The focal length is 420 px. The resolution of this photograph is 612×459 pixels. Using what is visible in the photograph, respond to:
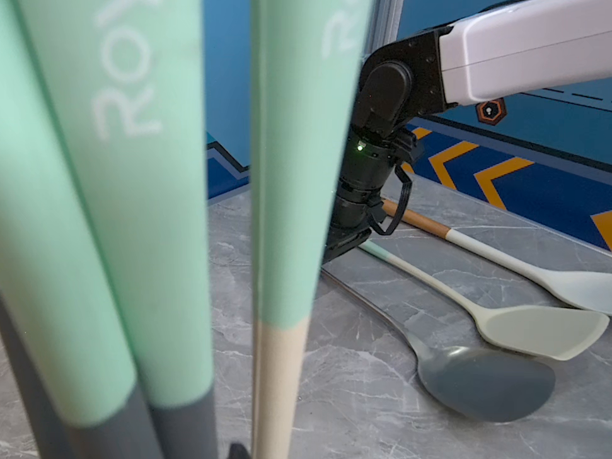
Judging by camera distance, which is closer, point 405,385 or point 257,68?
point 257,68

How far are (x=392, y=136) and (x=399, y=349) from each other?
202 millimetres

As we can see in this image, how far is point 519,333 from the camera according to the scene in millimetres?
519

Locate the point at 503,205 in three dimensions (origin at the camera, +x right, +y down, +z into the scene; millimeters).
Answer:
(311, -38, 827)

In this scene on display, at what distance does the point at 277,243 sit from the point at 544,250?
0.68 meters

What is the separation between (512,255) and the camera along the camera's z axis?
640 millimetres

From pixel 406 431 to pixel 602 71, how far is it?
28.4cm

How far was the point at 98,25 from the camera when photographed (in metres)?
0.03

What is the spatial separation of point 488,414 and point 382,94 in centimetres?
27.7

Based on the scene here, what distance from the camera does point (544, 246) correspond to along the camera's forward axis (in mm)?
667

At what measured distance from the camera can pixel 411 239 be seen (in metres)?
0.65

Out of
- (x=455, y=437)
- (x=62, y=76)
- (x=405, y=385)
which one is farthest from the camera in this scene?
(x=405, y=385)

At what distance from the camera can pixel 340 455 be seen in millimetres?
367

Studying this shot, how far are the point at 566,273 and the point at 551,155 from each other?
21.6 cm

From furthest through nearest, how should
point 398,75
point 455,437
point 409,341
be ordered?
point 409,341, point 455,437, point 398,75

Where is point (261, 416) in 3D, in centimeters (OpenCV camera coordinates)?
(-0.8, 2.8, 6.9)

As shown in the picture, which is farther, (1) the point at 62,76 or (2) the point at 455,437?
(2) the point at 455,437

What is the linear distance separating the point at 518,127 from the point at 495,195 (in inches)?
4.36

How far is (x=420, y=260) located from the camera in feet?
2.00

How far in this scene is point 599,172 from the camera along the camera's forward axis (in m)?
0.72

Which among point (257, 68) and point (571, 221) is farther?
point (571, 221)

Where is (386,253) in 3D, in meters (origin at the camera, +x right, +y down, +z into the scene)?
(0.095, 0.029, 0.605)

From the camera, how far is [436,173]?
897 millimetres
